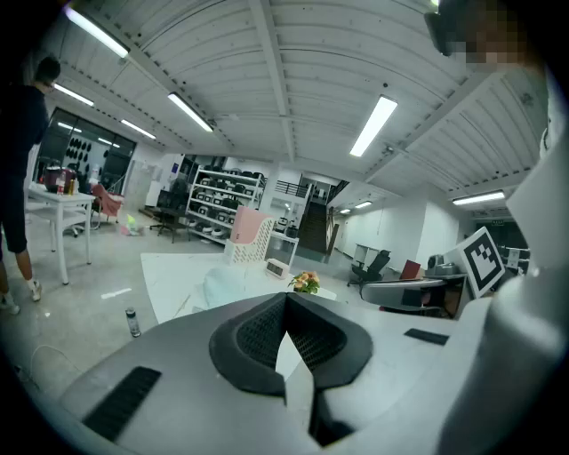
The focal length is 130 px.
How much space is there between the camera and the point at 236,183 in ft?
11.224

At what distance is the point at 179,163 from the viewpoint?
3.707 metres

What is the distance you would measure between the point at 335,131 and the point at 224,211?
312.4 centimetres

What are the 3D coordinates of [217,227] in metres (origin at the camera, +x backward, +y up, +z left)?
(-3.369, -0.024, 1.820)

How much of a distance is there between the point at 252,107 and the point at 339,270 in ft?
14.121

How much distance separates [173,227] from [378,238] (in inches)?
219.36

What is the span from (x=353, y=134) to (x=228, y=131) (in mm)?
2827

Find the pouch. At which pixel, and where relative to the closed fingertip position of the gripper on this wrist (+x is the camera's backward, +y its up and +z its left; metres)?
(224, 283), offset (-0.310, -0.140, 0.218)

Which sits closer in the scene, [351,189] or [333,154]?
[333,154]

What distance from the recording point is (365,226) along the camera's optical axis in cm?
424.8

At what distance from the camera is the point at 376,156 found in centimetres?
230.7

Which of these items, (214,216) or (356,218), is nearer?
(214,216)

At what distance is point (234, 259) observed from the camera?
26.41 inches

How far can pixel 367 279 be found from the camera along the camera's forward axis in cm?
275.2

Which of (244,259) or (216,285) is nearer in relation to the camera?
(216,285)

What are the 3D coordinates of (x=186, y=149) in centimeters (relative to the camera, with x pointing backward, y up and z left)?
(-363.6, 268.1, 342.3)

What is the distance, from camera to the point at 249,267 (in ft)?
2.394

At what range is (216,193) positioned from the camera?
11.177 ft
